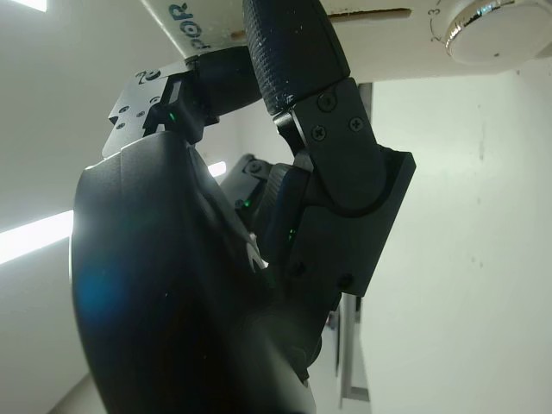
What is the Euclidean distance between the surface at [496, 337] and the surface at [522, 92]? (Unit: cm) Number only.
14.8
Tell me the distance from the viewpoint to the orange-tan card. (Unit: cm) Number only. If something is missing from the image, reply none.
none
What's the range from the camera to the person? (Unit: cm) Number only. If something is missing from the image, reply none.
none
Point to the dial. If something is missing from the image, reply none.
[482, 30]
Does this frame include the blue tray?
No
